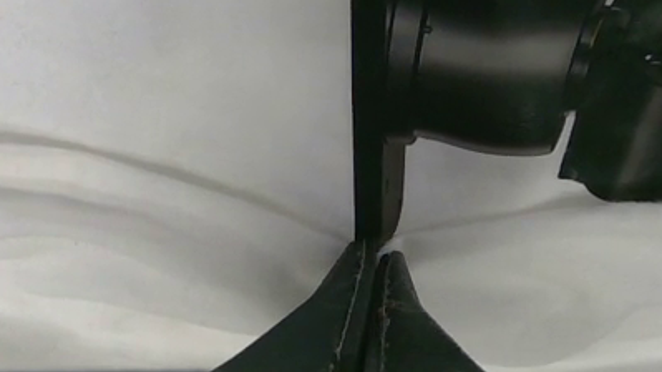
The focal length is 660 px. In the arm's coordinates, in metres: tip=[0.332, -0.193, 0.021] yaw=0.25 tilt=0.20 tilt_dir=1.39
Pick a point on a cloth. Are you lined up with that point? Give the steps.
Cloth: pixel (111, 4)
Going straight down, the gripper lands at: (375, 248)
Error right in the picture ≈ -0.043 m
Error up in the picture ≈ 0.062 m
Picture right, in the arm's axes = (cos(yaw), sin(yaw)) = (cos(0.25), sin(0.25)) = (0.969, 0.247)
Picture up, in the arm's axes = (-sin(yaw), cos(yaw)) = (-0.247, 0.969)
Move = error right * picture right + error up * picture up = -0.043 * (0.969, 0.247) + 0.062 * (-0.247, 0.969) = (-0.057, 0.049) m
New position = tip + move = (0.332, -0.193) + (-0.057, 0.049) = (0.275, -0.144) m
Length of the move = sqrt((-0.057)^2 + 0.049^2) = 0.075 m
Lined up (within 0.02 m)? 0.075 >= 0.02, so no
